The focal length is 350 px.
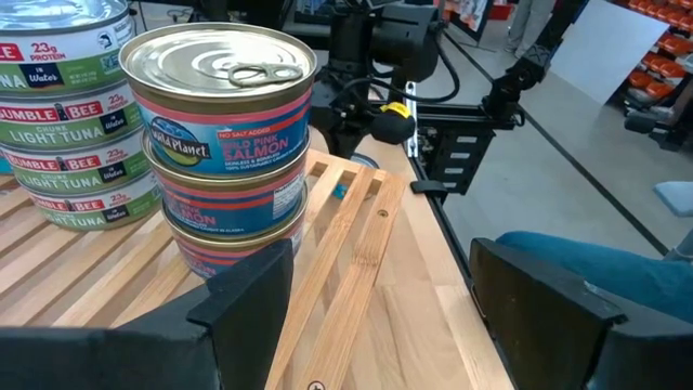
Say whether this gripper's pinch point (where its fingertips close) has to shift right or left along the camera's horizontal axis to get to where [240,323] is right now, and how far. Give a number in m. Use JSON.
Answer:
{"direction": "left", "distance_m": 0.032}

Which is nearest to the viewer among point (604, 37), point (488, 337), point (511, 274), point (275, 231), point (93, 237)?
point (511, 274)

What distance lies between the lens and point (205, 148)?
14.9cm

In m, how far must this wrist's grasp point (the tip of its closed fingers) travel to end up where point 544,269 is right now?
0.045

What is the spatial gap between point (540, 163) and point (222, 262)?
252.5 centimetres

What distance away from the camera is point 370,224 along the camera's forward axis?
275 mm

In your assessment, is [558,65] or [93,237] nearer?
[93,237]

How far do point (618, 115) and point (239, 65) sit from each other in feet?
12.876

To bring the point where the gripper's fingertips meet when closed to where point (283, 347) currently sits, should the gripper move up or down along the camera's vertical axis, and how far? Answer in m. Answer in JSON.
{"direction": "down", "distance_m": 0.061}

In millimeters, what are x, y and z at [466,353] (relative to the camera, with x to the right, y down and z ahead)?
(128, 169, 381)

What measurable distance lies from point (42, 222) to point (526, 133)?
9.393ft

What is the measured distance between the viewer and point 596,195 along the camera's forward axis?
2.119 metres

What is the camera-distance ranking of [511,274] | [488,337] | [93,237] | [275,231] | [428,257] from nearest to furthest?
[511,274] → [275,231] → [93,237] → [488,337] → [428,257]

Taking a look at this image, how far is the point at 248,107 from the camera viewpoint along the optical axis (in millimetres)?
141

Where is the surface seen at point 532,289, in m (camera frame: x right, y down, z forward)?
(0.040, 0.020, 0.076)

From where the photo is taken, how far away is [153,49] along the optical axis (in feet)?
0.519

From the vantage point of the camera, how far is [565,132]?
270.9 cm

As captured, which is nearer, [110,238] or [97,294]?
[97,294]

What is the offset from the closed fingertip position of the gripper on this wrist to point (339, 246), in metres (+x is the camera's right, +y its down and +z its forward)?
(-0.017, 0.015, 0.145)

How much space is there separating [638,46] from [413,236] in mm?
3684

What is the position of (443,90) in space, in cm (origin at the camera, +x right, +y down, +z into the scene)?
(77.9, -89.5, 289.6)

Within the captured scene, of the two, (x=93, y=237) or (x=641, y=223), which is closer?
(x=93, y=237)

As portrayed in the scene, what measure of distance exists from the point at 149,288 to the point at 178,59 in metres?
0.131

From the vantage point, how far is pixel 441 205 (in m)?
0.565

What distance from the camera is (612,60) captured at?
10.337 ft

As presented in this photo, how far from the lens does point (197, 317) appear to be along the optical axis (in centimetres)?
6.1

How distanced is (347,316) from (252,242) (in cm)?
7.3
